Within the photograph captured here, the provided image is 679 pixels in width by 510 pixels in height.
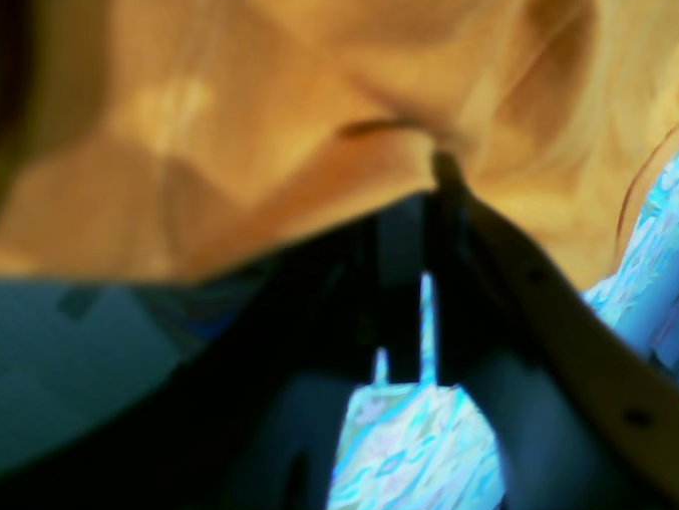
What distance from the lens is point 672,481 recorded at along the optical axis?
4.8 cm

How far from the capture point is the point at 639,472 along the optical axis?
0.163 feet

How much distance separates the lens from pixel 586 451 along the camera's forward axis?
0.06 metres

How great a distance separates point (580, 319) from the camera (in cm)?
6.9

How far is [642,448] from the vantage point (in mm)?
52

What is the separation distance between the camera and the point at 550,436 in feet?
0.21

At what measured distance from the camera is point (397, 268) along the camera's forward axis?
9.5 centimetres

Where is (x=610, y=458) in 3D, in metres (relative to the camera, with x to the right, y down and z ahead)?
(0.027, 0.020, 0.052)

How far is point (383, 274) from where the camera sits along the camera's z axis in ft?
0.31

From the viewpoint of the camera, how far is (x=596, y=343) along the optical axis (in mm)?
65
